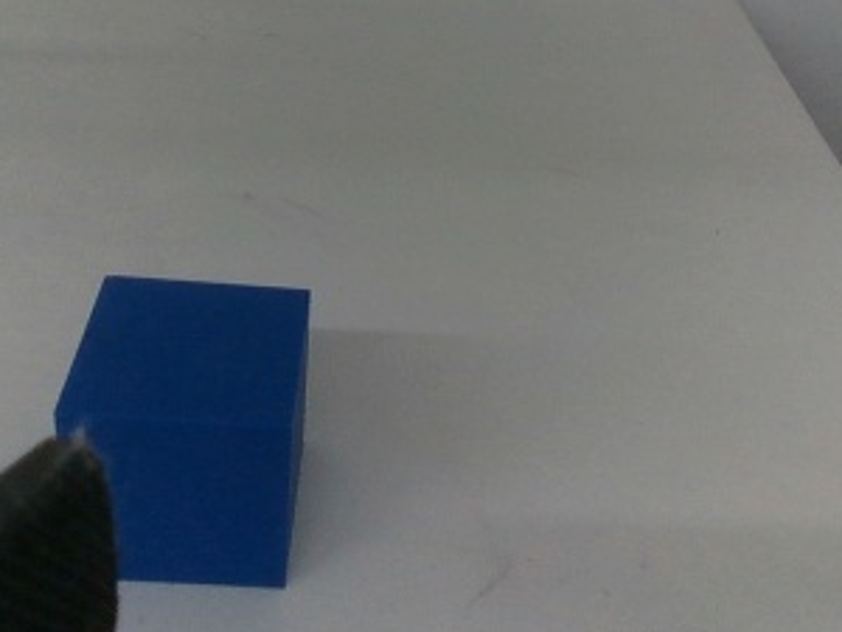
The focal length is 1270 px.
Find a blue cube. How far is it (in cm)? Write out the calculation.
Location: (192, 425)
Opposite edges: (167, 579), (188, 282)
Apparent size = √((188 - 167)² + (579 - 282)²) = 298 px
Real size ≈ 6.9 cm
Distance from the camera = focal length · real size / apparent size = 1270 · 6.9 / 298 = 29.4 cm
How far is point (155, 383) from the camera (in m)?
0.277
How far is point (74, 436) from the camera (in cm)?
26.8
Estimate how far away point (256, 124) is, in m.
0.495
